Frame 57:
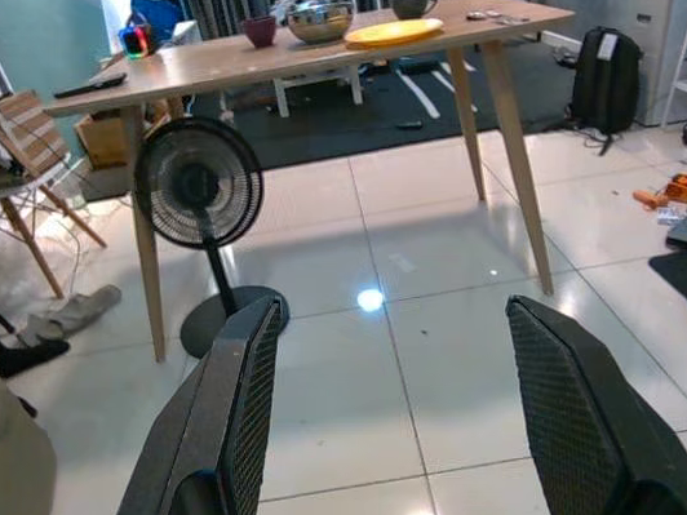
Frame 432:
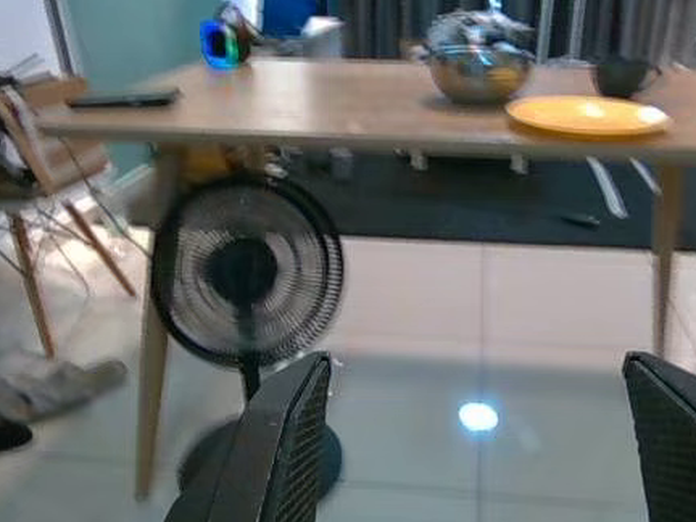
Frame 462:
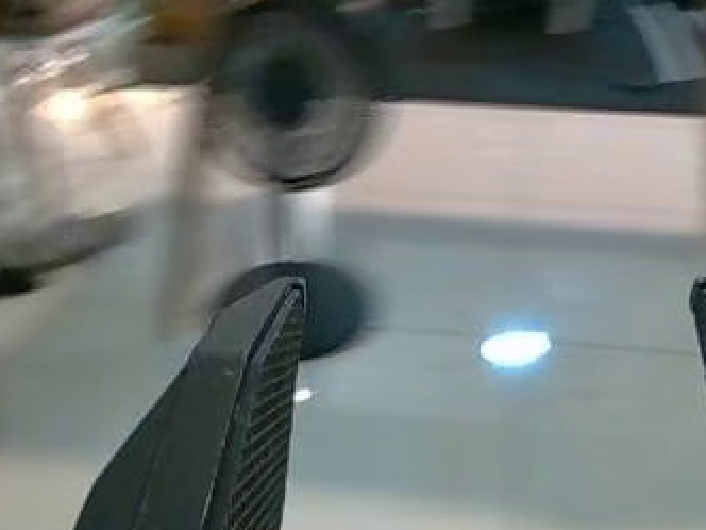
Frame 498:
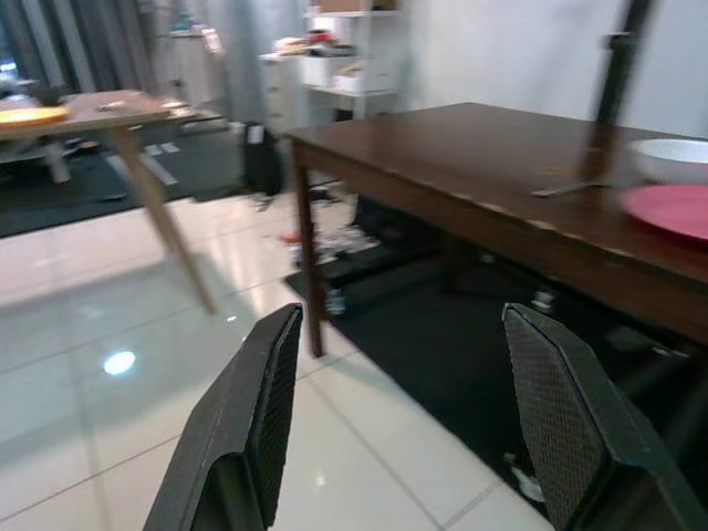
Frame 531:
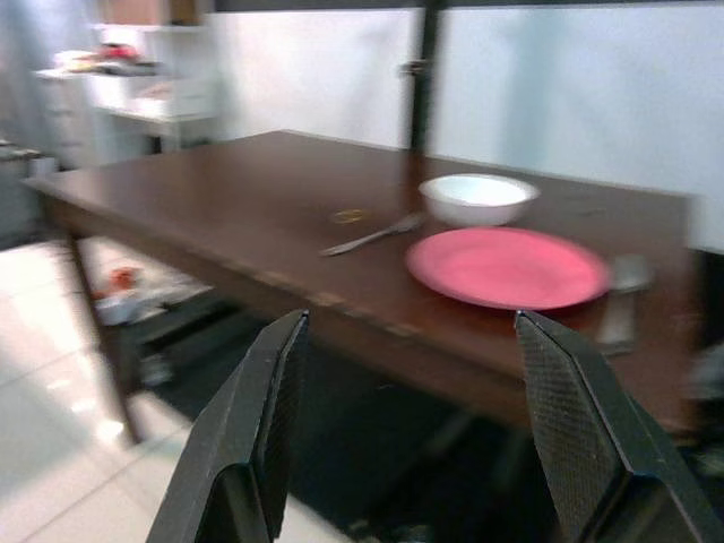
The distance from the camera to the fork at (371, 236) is 0.596 m.
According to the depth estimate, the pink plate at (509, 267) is 0.530 m from the camera.
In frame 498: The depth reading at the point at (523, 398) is 0.097 m.
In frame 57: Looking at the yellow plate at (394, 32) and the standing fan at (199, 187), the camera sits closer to the yellow plate.
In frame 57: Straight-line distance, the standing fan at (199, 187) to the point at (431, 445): 0.783 m.
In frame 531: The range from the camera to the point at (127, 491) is 1.091 m.
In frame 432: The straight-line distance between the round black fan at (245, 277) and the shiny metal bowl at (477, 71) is 0.465 m.
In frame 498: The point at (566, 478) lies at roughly 0.077 m from the camera.
